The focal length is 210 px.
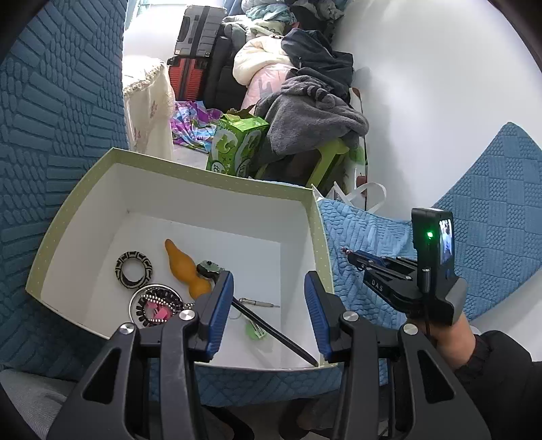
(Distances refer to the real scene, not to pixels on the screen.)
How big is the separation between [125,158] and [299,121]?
0.571m

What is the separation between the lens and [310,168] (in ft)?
2.573

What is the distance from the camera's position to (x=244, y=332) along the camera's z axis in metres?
0.210

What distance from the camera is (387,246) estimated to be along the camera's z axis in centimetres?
41.1

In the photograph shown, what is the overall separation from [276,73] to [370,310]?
37.38 inches

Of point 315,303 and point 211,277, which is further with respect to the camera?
point 211,277

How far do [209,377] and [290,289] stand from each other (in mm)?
137

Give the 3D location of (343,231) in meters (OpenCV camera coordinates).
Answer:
(0.140, 0.016, 0.373)

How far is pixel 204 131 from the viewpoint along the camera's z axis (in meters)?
1.077

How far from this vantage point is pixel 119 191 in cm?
21.2

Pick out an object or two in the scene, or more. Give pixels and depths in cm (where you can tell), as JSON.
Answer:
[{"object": "white wall", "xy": [440, 101]}, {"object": "black stick", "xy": [271, 330]}, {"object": "green box", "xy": [176, 169], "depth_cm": 19.5}, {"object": "orange gourd", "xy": [184, 268], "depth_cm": 21.5}, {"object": "black-and-white bangle", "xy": [134, 269]}, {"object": "green carton", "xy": [236, 145], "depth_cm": 67.5}]

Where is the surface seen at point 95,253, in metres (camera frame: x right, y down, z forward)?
(-0.200, 0.035, 0.177)

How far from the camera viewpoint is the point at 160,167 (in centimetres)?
19.5

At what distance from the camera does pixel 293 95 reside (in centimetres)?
63.2

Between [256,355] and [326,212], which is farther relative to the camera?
[326,212]

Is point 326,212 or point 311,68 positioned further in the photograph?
point 311,68

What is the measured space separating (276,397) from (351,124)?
2.258 ft

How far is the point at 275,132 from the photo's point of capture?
0.694 metres
